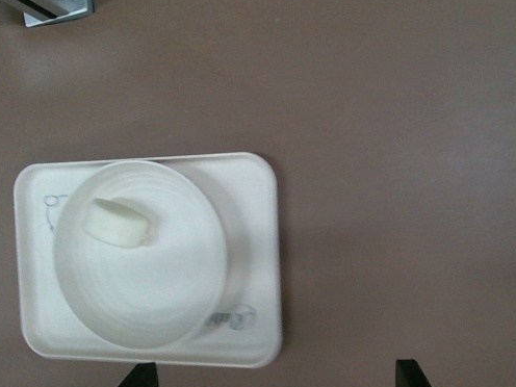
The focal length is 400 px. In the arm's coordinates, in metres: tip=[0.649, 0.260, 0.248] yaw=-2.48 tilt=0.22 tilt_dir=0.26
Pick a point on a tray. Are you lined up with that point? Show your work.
Tray: pixel (250, 261)
Where the gripper would land: (340, 273)
Offset right in the picture ~ -0.092 m
Offset up in the picture ~ 0.011 m
Picture right, in the arm's axes = (cos(yaw), sin(yaw)) = (cos(-2.48), sin(-2.48)) = (-0.789, -0.614)
Picture up, in the arm's axes = (-sin(yaw), cos(yaw)) = (0.614, -0.789)
Move = offset right * picture right + offset up * picture up = -0.092 * (-0.789, -0.614) + 0.011 * (0.614, -0.789) = (0.079, 0.048) m
Goal = tip + move = (0.649, 0.260) + (0.079, 0.048) = (0.728, 0.308) m
Distance to move = sqrt(0.079**2 + 0.048**2) = 0.092 m
Lined up (within 0.02 m)? 0.092 >= 0.02, so no
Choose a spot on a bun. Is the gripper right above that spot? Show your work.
Bun: pixel (120, 223)
Where the gripper would land: (340, 273)
Offset right in the picture ~ -0.217 m
Offset up in the picture ~ 0.052 m
Picture right, in the arm's axes = (cos(yaw), sin(yaw)) = (cos(-2.48), sin(-2.48)) = (-0.789, -0.614)
Picture up, in the arm's axes = (-sin(yaw), cos(yaw)) = (0.614, -0.789)
Move = offset right * picture right + offset up * picture up = -0.217 * (-0.789, -0.614) + 0.052 * (0.614, -0.789) = (0.203, 0.092) m
Goal = tip + move = (0.649, 0.260) + (0.203, 0.092) = (0.852, 0.352) m
Distance to move = sqrt(0.203**2 + 0.092**2) = 0.223 m
Lined up (within 0.02 m)? 0.223 >= 0.02, so no
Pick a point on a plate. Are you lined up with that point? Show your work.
Plate: pixel (177, 282)
Where the gripper would land: (340, 273)
Offset right in the picture ~ -0.175 m
Offset up in the picture ~ -0.013 m
Picture right, in the arm's axes = (cos(yaw), sin(yaw)) = (cos(-2.48), sin(-2.48)) = (-0.789, -0.614)
Picture up, in the arm's axes = (-sin(yaw), cos(yaw)) = (0.614, -0.789)
Move = offset right * picture right + offset up * picture up = -0.175 * (-0.789, -0.614) + (-0.013) * (0.614, -0.789) = (0.130, 0.118) m
Goal = tip + move = (0.649, 0.260) + (0.130, 0.118) = (0.779, 0.378) m
Distance to move = sqrt(0.130**2 + 0.118**2) = 0.176 m
Lined up (within 0.02 m)? 0.176 >= 0.02, so no
